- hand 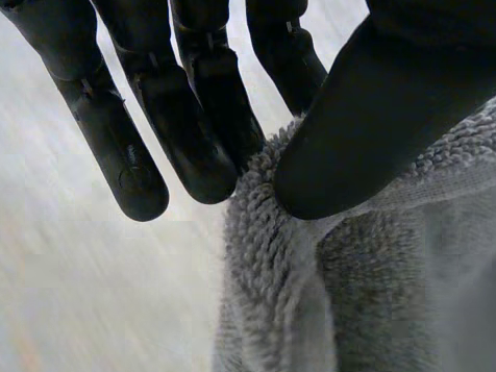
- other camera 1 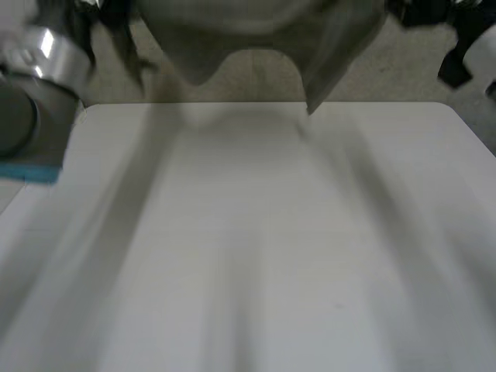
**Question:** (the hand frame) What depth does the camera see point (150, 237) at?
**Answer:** 61.4 cm

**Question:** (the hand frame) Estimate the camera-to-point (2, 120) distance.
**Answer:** 70.1 cm

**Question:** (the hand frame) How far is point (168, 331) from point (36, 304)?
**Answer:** 18.3 cm

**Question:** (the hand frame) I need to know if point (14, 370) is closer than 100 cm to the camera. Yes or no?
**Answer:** yes

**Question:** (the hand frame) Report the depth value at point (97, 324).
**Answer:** 54.2 cm

